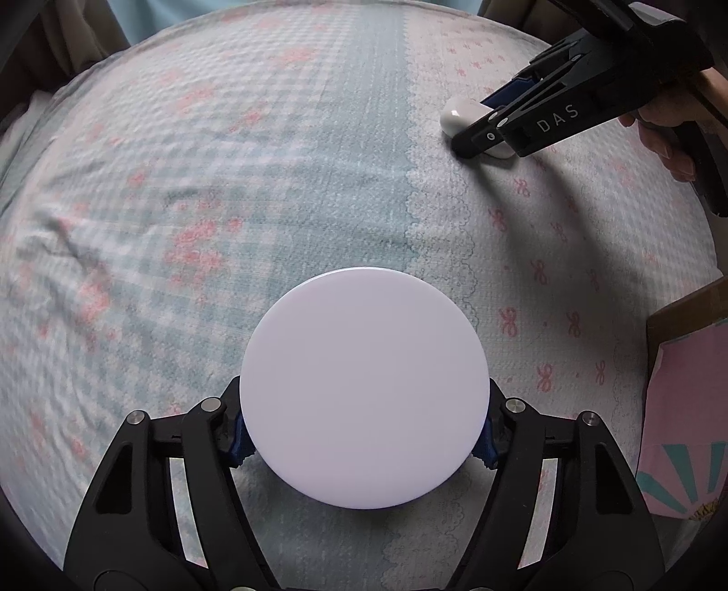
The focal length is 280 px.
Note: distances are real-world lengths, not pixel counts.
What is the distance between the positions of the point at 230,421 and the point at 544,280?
166 mm

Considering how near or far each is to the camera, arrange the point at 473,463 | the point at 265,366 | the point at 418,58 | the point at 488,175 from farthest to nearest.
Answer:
the point at 418,58 → the point at 488,175 → the point at 473,463 → the point at 265,366

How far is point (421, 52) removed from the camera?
225 millimetres

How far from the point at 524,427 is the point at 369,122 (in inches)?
7.63

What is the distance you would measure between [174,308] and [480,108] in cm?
23.7

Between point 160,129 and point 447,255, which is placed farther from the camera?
point 160,129

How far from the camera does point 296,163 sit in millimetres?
159

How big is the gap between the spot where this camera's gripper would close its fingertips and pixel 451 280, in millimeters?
56

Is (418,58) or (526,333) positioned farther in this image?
(418,58)

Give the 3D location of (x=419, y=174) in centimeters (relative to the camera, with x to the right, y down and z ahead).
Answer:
(3.3, -6.3, 16.0)

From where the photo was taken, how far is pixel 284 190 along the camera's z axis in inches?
5.96

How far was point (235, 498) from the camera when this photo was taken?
0.147 ft

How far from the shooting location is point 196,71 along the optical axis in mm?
208

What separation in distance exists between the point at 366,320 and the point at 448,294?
0.075 metres

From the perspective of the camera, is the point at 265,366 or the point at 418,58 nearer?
the point at 265,366

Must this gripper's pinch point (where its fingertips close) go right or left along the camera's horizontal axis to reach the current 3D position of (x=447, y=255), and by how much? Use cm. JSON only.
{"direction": "right", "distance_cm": 4.4}

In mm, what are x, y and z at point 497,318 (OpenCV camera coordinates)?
(68, 21, 132)

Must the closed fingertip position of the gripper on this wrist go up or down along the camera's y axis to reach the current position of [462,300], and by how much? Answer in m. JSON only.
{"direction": "up", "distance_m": 0.024}

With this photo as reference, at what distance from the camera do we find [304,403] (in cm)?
6.5

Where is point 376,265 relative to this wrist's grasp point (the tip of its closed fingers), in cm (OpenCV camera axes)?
(0.6, -4.1, 0.9)

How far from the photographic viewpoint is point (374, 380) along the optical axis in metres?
0.067

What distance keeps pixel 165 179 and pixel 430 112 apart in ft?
0.660

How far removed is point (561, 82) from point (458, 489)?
197 millimetres

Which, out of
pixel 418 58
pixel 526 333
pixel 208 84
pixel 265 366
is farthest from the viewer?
pixel 418 58

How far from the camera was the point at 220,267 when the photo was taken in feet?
0.438

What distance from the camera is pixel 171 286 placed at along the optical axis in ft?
0.419

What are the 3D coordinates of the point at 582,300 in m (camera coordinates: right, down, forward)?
(0.135, 0.014, 0.135)
